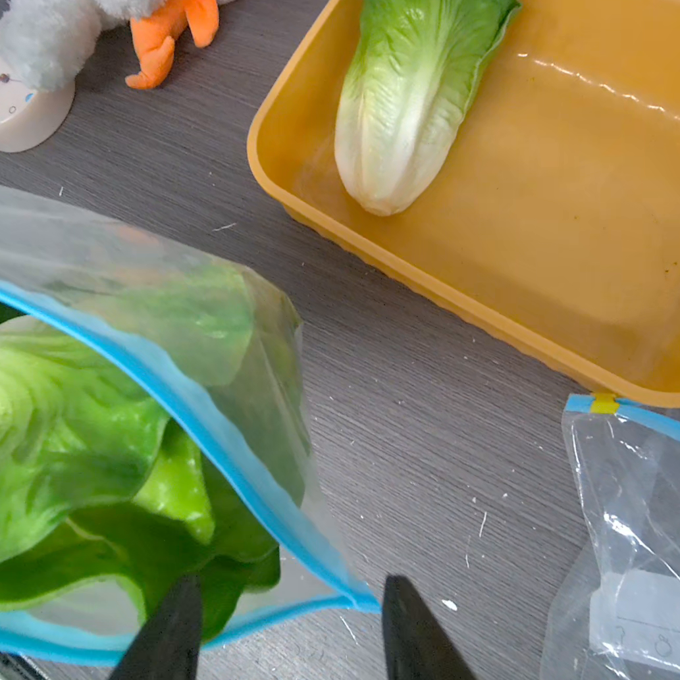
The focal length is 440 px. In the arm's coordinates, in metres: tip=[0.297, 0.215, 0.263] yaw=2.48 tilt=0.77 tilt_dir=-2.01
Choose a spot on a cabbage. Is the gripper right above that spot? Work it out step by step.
Cabbage: pixel (438, 9)
Going straight down, the gripper lands at: (374, 515)
Gap right in the picture ≈ 0.059 m
Gap up in the picture ≈ 0.292 m
Picture right, in the arm's axes = (cos(yaw), sin(yaw)) = (cos(2.48), sin(2.48)) = (-0.789, 0.614)
Picture up, in the arm's axes = (-sin(yaw), cos(yaw)) = (-0.614, -0.789)
Move = gap right · picture right + gap up · picture up = 0.059 · (-0.789, 0.614) + 0.292 · (-0.614, -0.789) = (-0.226, -0.194) m
Target = tip + move = (0.297, 0.215) + (-0.226, -0.194) = (0.071, 0.021) m
Length of the move = √((-0.226)² + (-0.194)²) = 0.298 m
Lined up (within 0.02 m)? 0.298 ≥ 0.02, so no
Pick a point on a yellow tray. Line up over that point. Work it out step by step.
Yellow tray: pixel (627, 212)
Going straight down, the gripper lands at: (374, 515)
Gap right in the picture ≈ 0.193 m
Gap up in the picture ≈ 0.201 m
Picture right, in the arm's axes = (cos(yaw), sin(yaw)) = (cos(2.48), sin(2.48)) = (-0.789, 0.614)
Picture up, in the arm's axes = (-sin(yaw), cos(yaw)) = (-0.614, -0.789)
Move = gap right · picture right + gap up · picture up = 0.193 · (-0.789, 0.614) + 0.201 · (-0.614, -0.789) = (-0.276, -0.040) m
Target = tip + move = (0.297, 0.215) + (-0.276, -0.040) = (0.021, 0.175) m
Length of the move = √((-0.276)² + (-0.040)²) = 0.279 m
Already lined up (within 0.02 m)? 0.279 ≥ 0.02, so no
